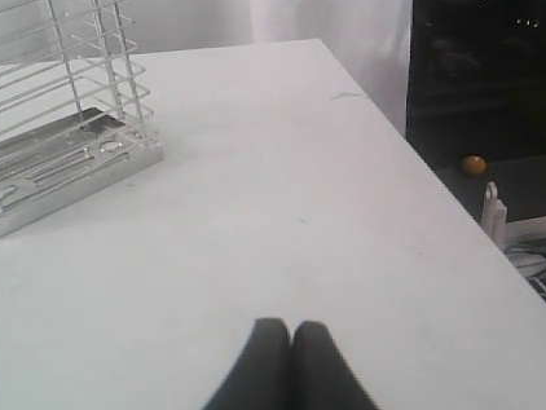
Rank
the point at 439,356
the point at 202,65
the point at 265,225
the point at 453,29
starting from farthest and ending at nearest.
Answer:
the point at 453,29
the point at 202,65
the point at 265,225
the point at 439,356

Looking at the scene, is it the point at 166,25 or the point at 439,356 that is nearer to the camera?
the point at 439,356

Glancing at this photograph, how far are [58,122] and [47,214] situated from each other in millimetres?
131

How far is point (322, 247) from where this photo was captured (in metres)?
0.44

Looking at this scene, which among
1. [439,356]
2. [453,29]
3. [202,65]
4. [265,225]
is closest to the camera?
[439,356]

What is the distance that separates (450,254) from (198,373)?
185 millimetres

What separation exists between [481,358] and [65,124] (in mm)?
422

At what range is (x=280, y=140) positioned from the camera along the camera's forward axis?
574 millimetres

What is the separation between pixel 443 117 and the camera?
2023mm

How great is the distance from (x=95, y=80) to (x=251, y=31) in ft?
0.86

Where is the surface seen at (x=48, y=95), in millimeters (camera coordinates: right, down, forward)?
(-238, -117, 686)

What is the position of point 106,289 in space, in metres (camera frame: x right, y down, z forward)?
(-0.108, 0.055, 0.420)

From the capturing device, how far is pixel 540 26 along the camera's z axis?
209.7cm

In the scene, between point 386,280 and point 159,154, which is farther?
point 159,154

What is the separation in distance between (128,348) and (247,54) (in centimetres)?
46.7

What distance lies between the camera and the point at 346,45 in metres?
0.89

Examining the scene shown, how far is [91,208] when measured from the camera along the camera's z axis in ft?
1.63

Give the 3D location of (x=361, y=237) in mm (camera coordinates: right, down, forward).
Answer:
(63, 23, 448)

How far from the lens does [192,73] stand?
0.72 metres

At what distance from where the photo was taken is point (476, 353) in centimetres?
35.1

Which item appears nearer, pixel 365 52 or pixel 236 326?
pixel 236 326

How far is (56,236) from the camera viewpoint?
0.47m

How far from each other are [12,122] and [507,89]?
1.74 meters
